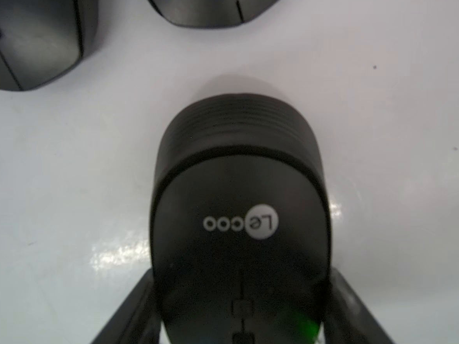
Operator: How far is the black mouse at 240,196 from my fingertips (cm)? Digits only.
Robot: 4.3
